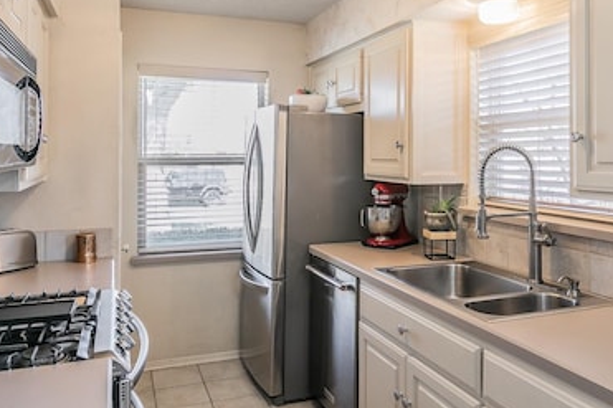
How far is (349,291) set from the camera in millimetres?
2735

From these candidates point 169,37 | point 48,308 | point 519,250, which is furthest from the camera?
point 169,37

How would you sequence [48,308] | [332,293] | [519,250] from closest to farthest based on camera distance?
[48,308]
[519,250]
[332,293]

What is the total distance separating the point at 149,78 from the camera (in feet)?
12.6

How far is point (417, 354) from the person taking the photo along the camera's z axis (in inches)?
83.8

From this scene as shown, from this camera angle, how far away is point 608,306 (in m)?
1.90

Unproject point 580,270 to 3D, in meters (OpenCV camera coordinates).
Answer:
(1.05, 0.25, 2.12)

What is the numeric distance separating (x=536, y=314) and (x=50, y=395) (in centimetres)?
140

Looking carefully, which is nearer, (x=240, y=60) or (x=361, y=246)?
(x=361, y=246)

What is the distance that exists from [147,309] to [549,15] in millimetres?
3050

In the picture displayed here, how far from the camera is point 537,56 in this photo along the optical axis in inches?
93.8

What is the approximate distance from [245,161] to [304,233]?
31.1 inches

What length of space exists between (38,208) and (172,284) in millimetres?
1282

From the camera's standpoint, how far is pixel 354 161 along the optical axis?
333cm

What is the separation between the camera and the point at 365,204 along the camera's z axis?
3.36 meters

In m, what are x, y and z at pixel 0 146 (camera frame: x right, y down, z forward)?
(-0.79, -0.15, 1.48)

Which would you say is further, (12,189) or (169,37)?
(169,37)

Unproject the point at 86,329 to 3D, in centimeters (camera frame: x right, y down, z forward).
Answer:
(-65, 37, 174)

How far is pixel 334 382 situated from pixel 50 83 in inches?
82.3

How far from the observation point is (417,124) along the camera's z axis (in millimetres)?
2767

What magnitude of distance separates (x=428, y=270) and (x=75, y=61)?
80.1 inches

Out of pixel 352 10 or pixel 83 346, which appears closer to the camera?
pixel 83 346

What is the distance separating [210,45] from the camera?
154 inches
